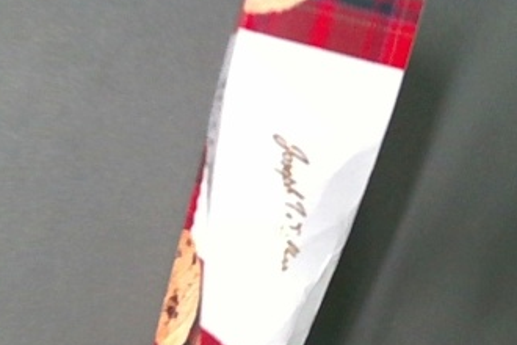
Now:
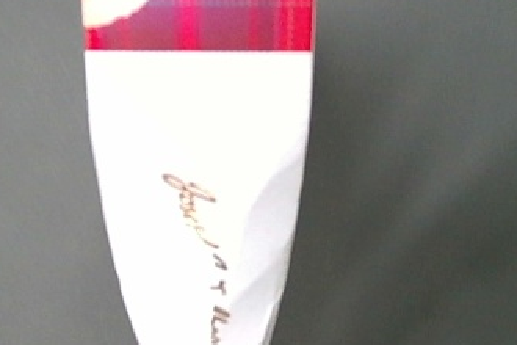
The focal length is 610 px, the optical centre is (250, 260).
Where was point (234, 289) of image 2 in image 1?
moved
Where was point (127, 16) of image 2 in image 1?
moved
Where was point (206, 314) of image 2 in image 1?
moved
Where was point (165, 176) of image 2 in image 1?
moved
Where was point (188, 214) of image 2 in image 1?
moved
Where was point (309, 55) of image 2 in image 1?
moved
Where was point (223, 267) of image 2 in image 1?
moved
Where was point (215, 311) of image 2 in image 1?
moved
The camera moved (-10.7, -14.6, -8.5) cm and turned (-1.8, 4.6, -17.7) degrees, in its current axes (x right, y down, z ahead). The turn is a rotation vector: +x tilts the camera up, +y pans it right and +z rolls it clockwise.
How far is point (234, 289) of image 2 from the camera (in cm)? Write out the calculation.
In image 1: it moved, so can't triangulate
Estimated depth ≈ 11.8 cm
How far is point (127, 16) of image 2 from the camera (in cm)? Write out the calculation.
In image 1: it moved, so can't triangulate
Estimated depth ≈ 10.7 cm
